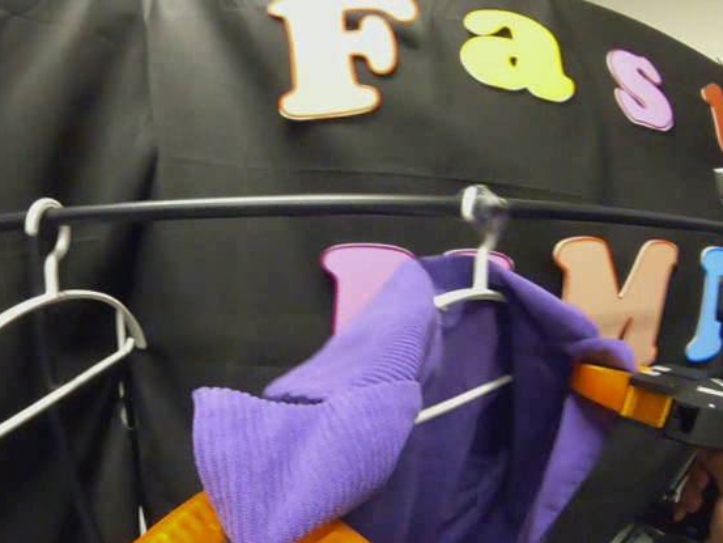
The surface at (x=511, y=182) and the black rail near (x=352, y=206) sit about 47.2 cm from each other.
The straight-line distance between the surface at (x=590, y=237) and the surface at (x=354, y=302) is 44.8 cm.
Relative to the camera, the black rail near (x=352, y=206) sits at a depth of 30.0 cm.
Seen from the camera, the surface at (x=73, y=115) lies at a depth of 43.2 cm.
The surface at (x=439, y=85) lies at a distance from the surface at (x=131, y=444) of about 89.3 cm.
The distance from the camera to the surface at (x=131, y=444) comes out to 58.6 cm.
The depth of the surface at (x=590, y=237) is 67.3 cm.
